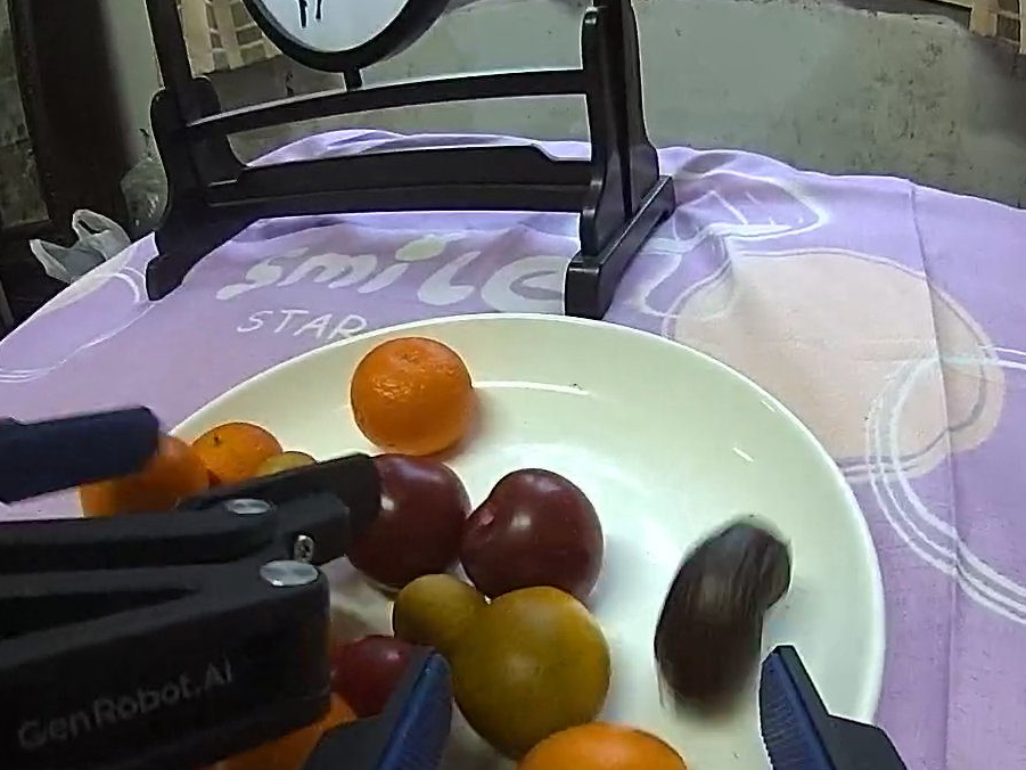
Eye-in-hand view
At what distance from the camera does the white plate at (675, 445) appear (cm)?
The white plate at (675, 445) sits 23.8 centimeters from the camera.

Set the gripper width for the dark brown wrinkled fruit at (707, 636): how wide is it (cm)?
The dark brown wrinkled fruit at (707, 636) measures 2.3 centimeters across.

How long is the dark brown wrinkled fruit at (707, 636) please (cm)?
The physical length of the dark brown wrinkled fruit at (707, 636) comes to roughly 4.7 centimeters.

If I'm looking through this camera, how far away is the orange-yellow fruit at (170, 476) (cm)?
From where the picture was taken, the orange-yellow fruit at (170, 476) is about 16.6 centimeters away.

